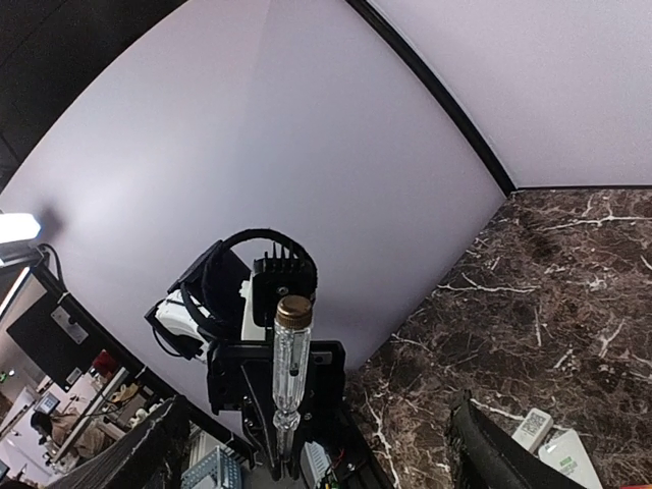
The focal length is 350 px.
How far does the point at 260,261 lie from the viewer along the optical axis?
0.651ft

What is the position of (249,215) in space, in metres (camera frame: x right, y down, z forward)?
(-0.146, -0.064, 0.750)

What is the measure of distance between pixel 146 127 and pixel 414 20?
0.666 metres

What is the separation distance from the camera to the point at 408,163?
2.709ft

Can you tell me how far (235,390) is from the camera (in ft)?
0.752

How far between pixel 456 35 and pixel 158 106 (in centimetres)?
68.0

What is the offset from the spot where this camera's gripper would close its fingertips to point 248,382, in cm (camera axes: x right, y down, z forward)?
(-4.3, 3.5, 11.3)

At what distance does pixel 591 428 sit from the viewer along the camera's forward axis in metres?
0.295

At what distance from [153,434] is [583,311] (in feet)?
1.925

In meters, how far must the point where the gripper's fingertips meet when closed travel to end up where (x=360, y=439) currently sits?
0.594

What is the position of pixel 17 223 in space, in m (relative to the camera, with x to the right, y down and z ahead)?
(-0.593, -0.042, 0.517)

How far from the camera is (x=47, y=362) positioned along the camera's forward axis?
2.209ft

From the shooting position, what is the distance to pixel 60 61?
2.245 metres

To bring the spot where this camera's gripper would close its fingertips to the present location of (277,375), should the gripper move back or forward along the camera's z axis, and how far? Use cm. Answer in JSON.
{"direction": "forward", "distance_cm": 4.4}

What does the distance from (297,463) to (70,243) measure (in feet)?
2.460

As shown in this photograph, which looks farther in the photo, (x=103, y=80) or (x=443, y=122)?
(x=443, y=122)

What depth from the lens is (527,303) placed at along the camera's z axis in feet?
1.781

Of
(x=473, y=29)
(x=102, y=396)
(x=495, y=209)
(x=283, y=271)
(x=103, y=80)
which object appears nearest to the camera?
(x=283, y=271)

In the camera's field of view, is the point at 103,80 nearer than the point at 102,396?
Yes

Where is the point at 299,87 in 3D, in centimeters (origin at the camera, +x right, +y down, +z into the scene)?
(-3.9, -36.3, 74.8)

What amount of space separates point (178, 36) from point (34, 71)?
2757 millimetres

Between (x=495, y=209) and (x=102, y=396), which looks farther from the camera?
(x=495, y=209)

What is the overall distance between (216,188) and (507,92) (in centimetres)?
68.3

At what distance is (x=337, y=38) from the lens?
0.759 m

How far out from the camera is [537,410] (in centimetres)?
36.3

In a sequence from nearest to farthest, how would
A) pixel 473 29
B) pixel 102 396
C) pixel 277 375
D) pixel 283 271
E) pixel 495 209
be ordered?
pixel 277 375 < pixel 283 271 < pixel 473 29 < pixel 102 396 < pixel 495 209

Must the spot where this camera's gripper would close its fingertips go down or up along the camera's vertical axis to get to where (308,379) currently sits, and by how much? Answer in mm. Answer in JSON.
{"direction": "down", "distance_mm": 37}
